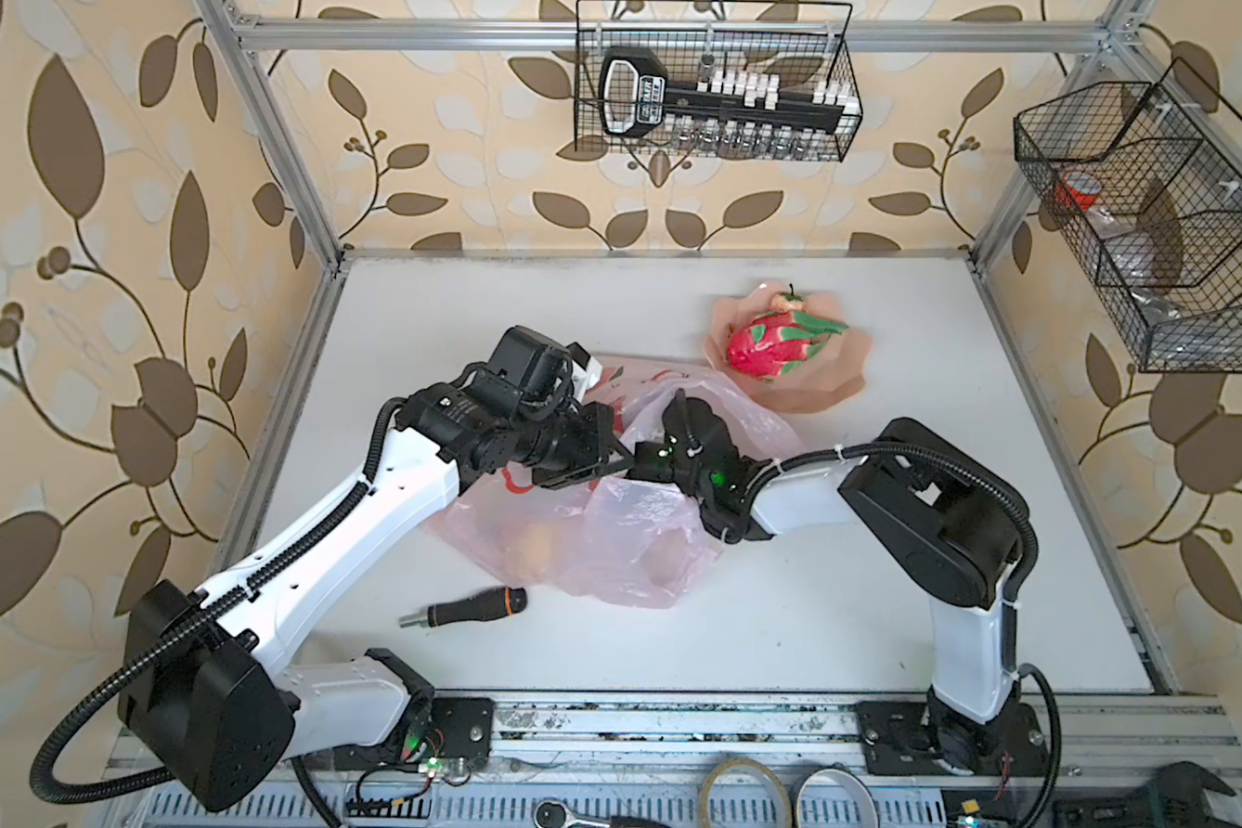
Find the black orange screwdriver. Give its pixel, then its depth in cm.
(506, 601), 81.9 cm
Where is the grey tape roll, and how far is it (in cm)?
(873, 816), 71.0 cm
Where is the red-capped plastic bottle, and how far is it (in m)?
(1141, 224), 0.840 m
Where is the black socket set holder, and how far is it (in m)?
(640, 96), 0.856 m
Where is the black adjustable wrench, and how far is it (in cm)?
(1170, 803), 70.7 cm
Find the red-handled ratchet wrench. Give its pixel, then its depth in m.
(550, 816), 0.695 m
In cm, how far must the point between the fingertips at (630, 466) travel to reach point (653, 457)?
5.8
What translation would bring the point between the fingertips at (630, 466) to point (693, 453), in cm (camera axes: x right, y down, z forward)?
6.6, -2.1, -3.6
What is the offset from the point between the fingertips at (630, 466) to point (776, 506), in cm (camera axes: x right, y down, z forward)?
14.3, 2.4, -7.7
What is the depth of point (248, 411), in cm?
98.3
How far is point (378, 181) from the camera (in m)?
1.16
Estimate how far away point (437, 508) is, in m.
0.53
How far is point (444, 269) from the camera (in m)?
1.22
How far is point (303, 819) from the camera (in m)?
0.71
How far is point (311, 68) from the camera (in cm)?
99.1
